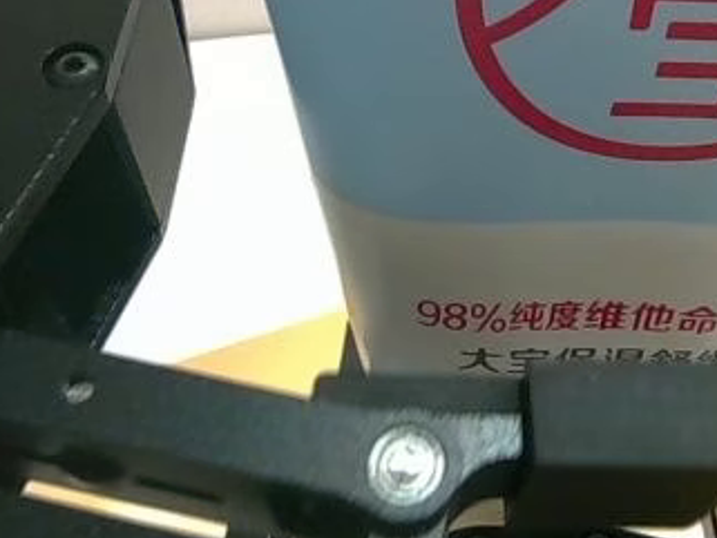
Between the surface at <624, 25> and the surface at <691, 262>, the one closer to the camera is the surface at <624, 25>.
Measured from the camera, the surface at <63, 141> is 78 millimeters away.
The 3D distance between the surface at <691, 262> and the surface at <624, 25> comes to 32 millimeters.
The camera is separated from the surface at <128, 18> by 81 millimeters.
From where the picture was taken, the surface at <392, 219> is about 90 millimeters away.
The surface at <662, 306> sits 96 millimeters from the camera.
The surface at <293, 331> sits 401 millimeters from the camera.
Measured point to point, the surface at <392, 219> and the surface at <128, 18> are 31 millimeters apart.
